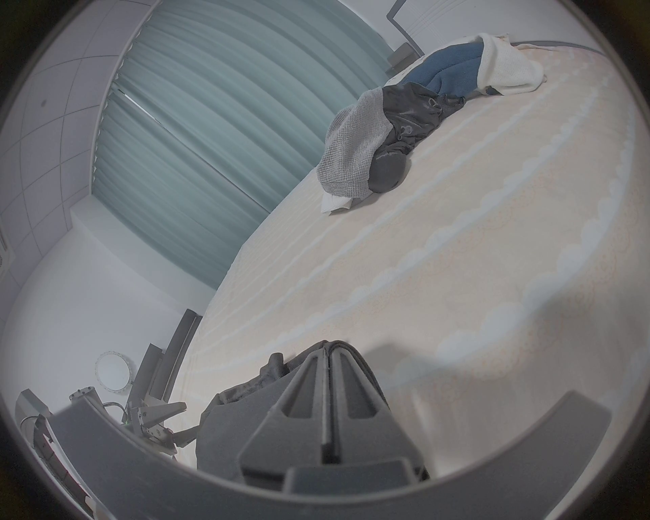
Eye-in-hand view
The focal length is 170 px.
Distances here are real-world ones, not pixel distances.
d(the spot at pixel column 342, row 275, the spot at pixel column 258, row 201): 158.2 centimetres.
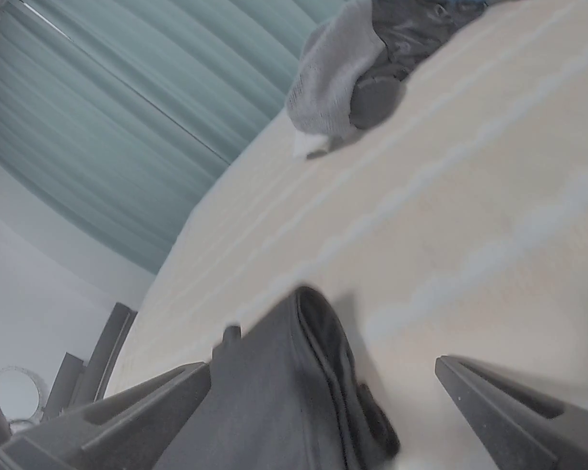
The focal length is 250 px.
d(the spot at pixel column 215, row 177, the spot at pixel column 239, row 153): 26.3 centimetres.
